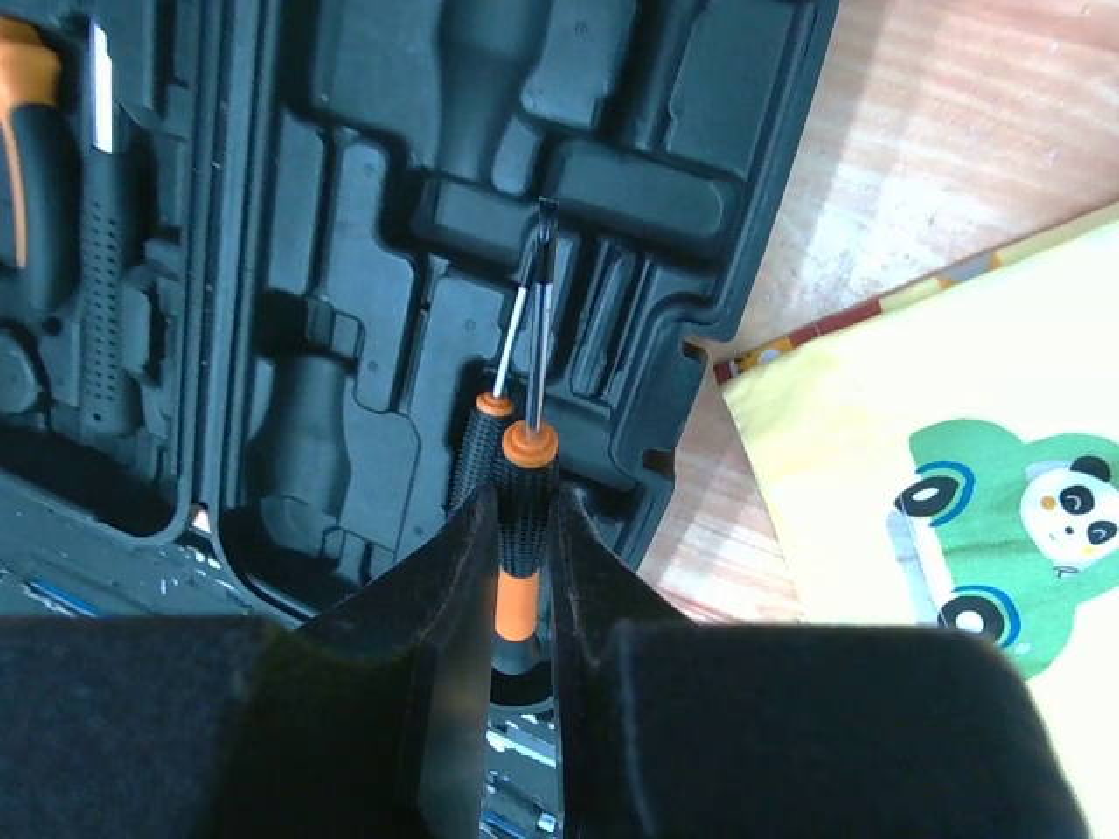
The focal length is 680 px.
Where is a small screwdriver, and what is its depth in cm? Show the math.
Pixel: (530, 441)
Opposite edges: (504, 436), (557, 437)
Apparent size = √((557 - 504)² + (437 - 436)²) = 53 px
True size ≈ 1.0 cm
Depth = focal length × true size / apparent size = 680 × 1.0 / 53 = 12.8 cm
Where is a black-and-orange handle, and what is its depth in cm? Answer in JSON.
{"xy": [44, 166], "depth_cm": 22.3}
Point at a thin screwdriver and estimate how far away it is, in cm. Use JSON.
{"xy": [492, 415], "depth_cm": 20.2}
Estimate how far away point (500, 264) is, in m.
0.198
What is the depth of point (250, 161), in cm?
19.3
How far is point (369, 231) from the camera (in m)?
0.195
